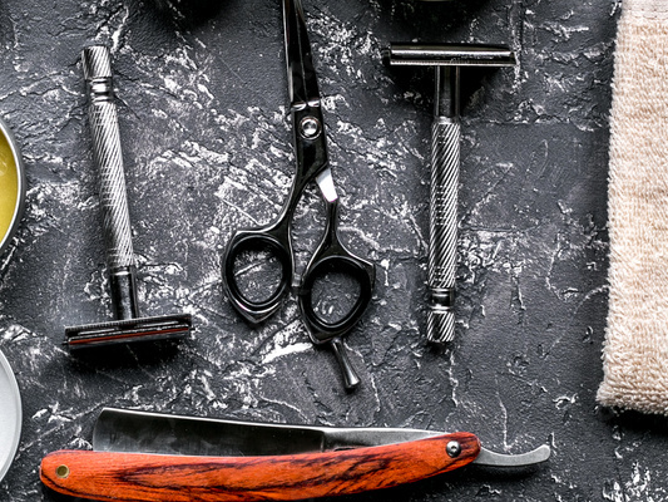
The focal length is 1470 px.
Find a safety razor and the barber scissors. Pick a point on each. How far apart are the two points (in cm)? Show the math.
Safety razor: at (446, 167), depth: about 51.3 cm
Barber scissors: at (301, 181), depth: about 51.6 cm
Offset in the image plane: about 5.1 cm
Depth offset = 51.6 - 51.3 = 0.3 cm
Total distance = sqrt(offset in the image plane^2 + depth offset^2) = sqrt(5.1^2 + 0.3^2) = 5.1 cm
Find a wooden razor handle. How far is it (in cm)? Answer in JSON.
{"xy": [251, 473], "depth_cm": 49.9}
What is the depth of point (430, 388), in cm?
52.0
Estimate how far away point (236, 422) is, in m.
0.51
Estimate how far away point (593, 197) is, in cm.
52.6
